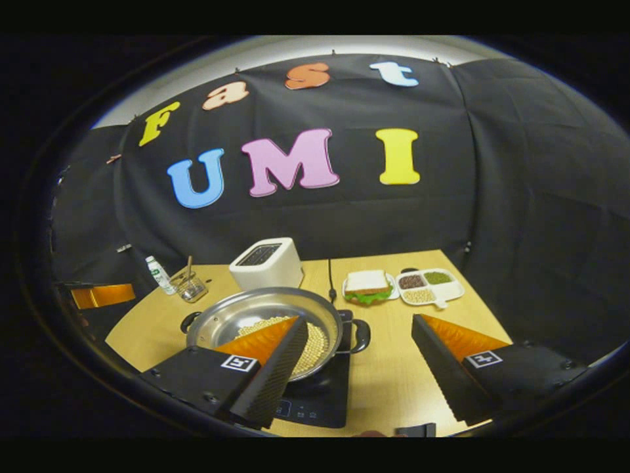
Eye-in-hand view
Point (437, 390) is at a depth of 15 centimeters.
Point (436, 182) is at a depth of 61 centimeters.
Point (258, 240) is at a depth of 82 centimeters.
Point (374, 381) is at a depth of 21 centimeters.
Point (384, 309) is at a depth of 37 centimeters.
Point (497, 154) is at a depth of 39 centimeters.
